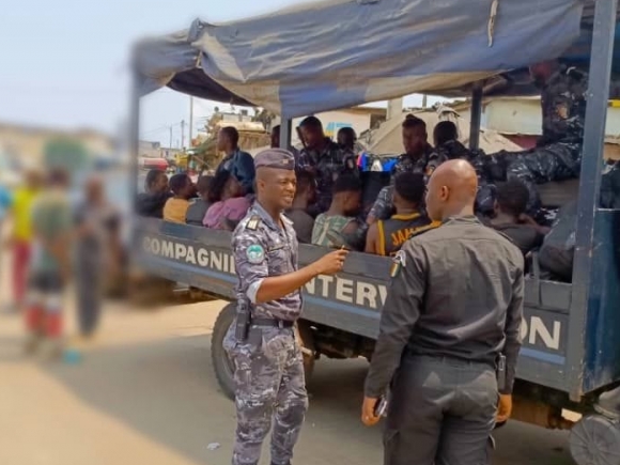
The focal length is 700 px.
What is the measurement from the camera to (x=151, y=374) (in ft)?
2.74

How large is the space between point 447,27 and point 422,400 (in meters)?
1.77

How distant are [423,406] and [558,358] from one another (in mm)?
791

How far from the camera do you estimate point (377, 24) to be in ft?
11.7

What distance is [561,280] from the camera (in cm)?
304

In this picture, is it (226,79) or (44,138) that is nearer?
(44,138)

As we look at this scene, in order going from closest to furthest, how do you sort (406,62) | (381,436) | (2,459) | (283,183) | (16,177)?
(16,177)
(2,459)
(283,183)
(406,62)
(381,436)

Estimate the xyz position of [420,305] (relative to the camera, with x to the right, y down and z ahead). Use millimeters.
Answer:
(385, 253, 2435)

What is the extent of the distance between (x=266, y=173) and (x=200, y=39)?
186cm

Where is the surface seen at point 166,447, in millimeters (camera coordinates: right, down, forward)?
(-739, 1105, 3582)

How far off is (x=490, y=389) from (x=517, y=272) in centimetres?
43

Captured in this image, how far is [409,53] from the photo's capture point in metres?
3.44

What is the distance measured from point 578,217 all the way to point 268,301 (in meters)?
1.31

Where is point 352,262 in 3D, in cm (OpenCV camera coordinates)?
(22, 16, 370)

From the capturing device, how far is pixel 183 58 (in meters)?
4.43

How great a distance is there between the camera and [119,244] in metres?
0.67

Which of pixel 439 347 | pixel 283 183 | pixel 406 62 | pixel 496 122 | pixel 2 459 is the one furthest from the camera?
pixel 496 122

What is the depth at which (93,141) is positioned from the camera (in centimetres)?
60

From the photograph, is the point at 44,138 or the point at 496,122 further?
the point at 496,122

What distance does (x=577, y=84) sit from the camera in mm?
4343

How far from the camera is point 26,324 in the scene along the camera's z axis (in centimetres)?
63

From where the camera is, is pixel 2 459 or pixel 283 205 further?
pixel 283 205

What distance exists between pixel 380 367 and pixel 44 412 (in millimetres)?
1846
